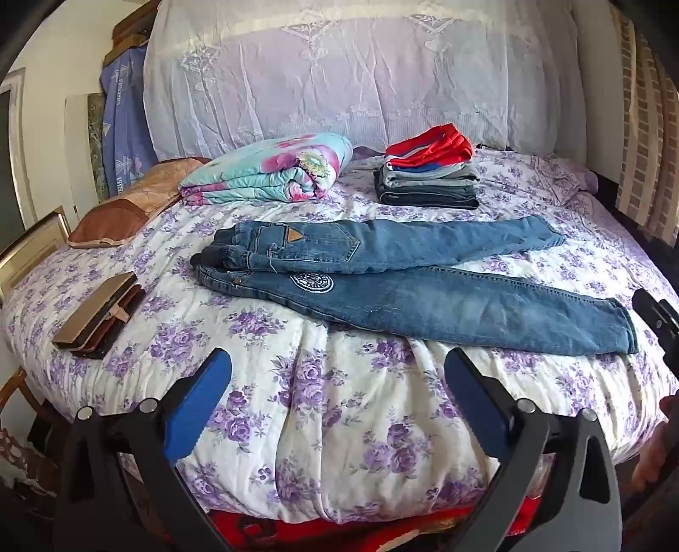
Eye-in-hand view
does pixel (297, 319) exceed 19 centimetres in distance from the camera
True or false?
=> true
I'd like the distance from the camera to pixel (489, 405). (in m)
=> Approximately 0.067 metres.
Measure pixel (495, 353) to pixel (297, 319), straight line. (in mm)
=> I'd say 210 millimetres.
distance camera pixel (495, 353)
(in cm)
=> About 22.0 centimetres.
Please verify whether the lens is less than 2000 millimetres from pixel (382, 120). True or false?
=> true
